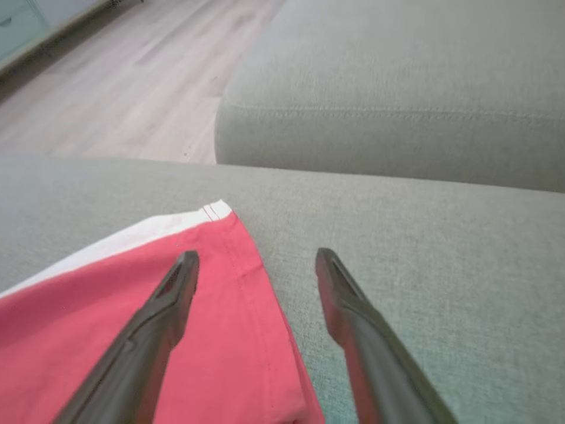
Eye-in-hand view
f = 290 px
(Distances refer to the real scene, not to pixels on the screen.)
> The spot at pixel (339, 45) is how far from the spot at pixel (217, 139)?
21.7 cm
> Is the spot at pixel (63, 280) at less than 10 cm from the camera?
No
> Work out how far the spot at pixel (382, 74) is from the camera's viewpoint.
37.1 cm
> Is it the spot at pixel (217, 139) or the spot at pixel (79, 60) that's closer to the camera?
The spot at pixel (217, 139)
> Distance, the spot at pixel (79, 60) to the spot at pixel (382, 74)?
207.7 cm
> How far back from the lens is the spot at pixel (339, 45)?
41.5 cm
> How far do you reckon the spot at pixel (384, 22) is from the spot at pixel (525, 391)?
45.9 cm
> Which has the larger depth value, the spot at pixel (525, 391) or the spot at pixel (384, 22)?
The spot at pixel (384, 22)
